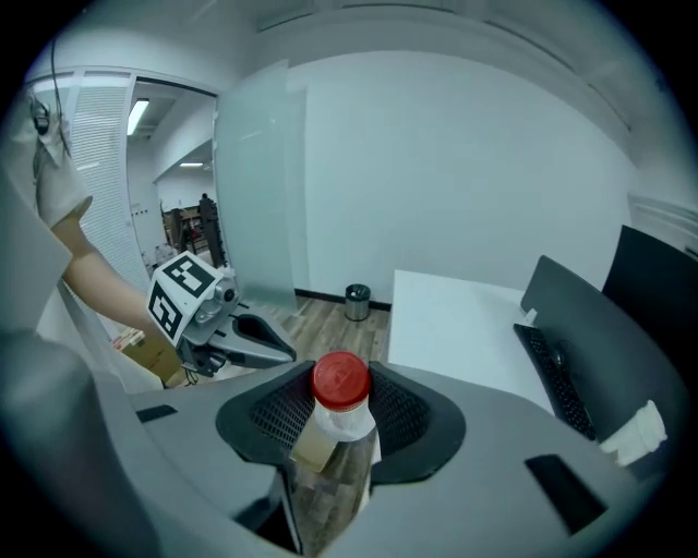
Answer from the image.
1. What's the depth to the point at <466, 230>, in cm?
Approximately 117.6 cm.
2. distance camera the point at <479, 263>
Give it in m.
Approximately 1.247 m.
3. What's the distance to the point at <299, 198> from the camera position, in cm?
Approximately 142.2 cm.
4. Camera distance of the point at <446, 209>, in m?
Approximately 1.162 m.
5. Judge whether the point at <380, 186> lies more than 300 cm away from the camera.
No.
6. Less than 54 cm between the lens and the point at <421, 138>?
No.
